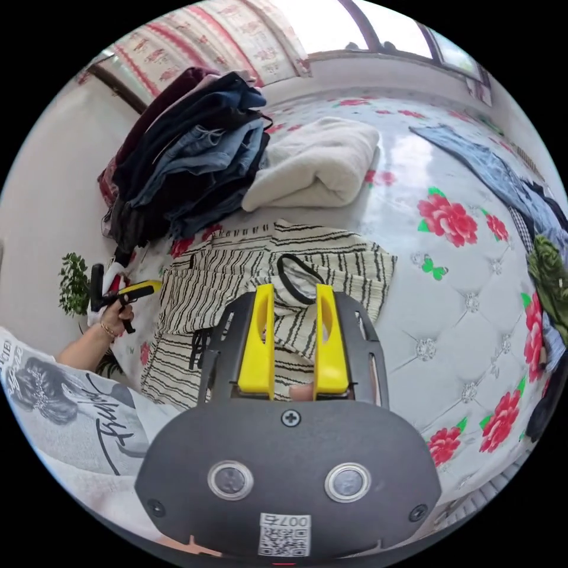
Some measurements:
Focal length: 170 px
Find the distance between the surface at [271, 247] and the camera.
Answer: approx. 37.8 cm
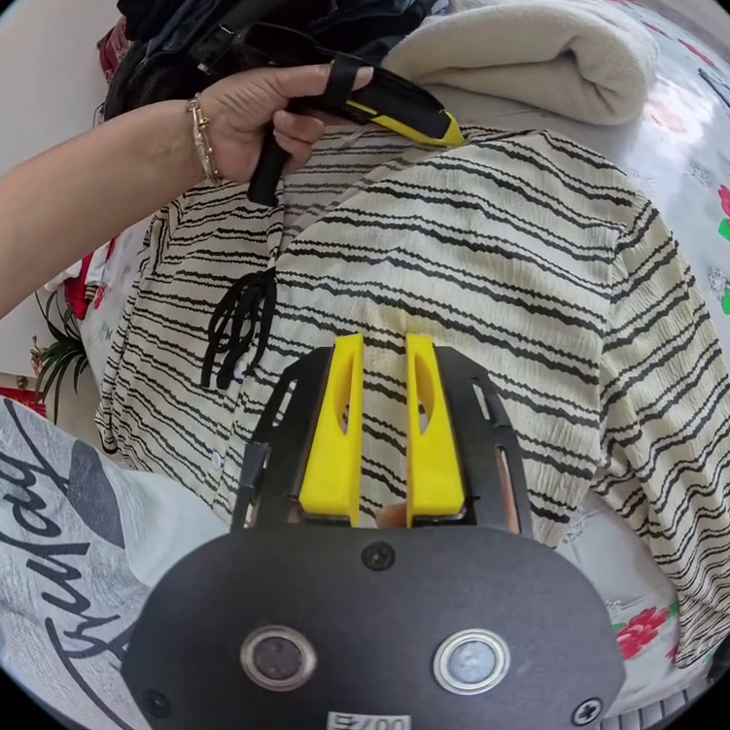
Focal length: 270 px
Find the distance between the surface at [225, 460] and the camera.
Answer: approx. 26.4 cm
